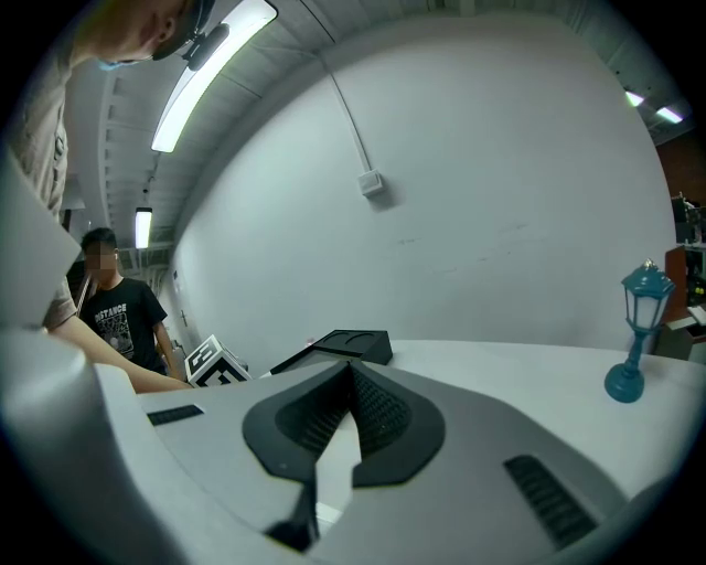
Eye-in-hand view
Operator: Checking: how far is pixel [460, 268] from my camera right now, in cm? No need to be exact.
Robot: 56 cm.
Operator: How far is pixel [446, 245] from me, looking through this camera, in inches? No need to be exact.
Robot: Depth: 22 in.
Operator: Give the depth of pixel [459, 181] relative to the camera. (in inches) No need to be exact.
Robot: 20 in from the camera.
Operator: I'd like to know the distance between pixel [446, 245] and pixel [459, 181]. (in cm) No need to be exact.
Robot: Somewhere around 25 cm.
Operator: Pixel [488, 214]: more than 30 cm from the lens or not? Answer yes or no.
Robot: yes
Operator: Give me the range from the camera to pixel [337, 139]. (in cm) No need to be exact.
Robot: 66 cm from the camera.
